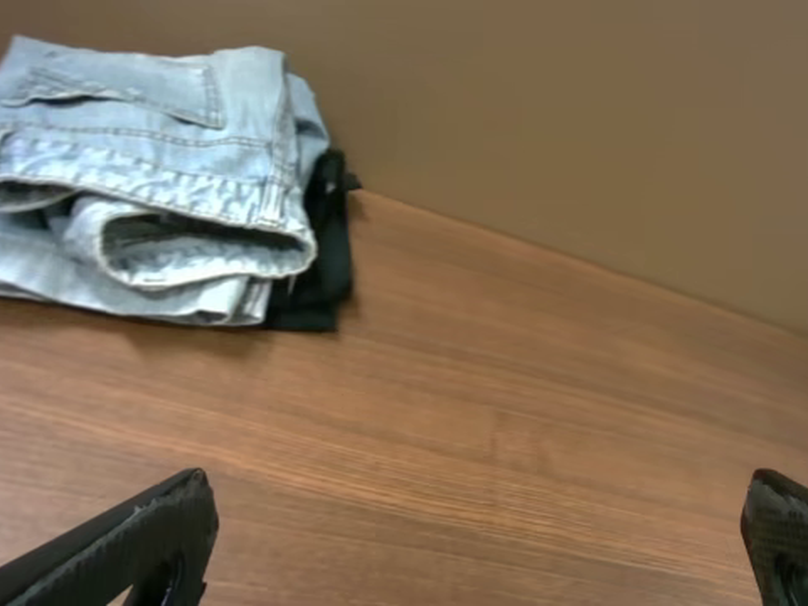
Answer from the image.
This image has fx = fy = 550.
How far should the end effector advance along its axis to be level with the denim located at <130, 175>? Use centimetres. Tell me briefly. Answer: About 25.0cm.
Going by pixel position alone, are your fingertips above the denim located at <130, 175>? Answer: No.
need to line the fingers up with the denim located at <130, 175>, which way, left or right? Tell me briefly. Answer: Left.
